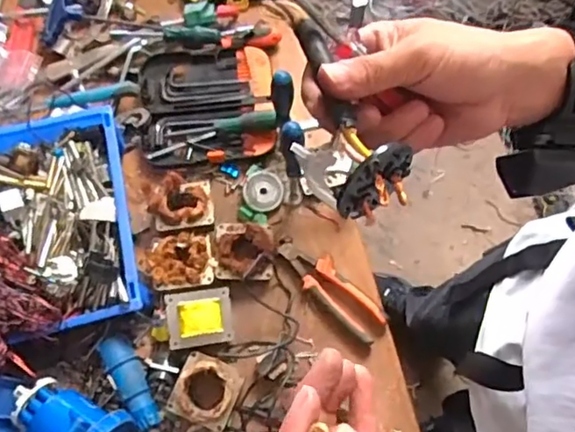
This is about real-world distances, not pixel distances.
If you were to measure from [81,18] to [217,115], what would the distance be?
1.067 ft

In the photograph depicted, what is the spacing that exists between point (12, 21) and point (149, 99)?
0.987 feet

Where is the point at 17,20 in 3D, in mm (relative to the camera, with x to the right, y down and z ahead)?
(-478, -345, 1031)

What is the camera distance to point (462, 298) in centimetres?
79.8

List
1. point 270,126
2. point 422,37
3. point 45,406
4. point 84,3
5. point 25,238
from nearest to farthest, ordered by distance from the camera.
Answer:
1. point 422,37
2. point 45,406
3. point 25,238
4. point 270,126
5. point 84,3

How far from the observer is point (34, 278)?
777 millimetres

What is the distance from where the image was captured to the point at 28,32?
40.24 inches

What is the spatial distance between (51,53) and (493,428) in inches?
35.11

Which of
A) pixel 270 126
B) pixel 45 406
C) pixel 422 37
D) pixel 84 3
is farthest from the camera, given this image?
pixel 84 3

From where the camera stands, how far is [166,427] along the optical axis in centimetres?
77.2

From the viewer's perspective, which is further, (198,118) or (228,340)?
(198,118)

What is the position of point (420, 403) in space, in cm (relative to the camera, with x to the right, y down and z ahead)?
(33.2, 46.7, 141.1)

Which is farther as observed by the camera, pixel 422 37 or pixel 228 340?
pixel 228 340

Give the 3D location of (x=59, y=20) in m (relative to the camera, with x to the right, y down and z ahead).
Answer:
(-0.405, -0.347, 1.032)

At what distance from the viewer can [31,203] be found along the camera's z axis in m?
0.821

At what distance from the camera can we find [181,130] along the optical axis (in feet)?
3.049

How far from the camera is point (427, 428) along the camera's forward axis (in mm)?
1312

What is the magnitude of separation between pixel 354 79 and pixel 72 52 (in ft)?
2.752

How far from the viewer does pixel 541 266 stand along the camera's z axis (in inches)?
23.07

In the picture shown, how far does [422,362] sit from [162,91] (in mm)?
924

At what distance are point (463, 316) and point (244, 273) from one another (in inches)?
12.33

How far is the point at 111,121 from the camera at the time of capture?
863 mm

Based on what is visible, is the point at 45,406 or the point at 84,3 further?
the point at 84,3
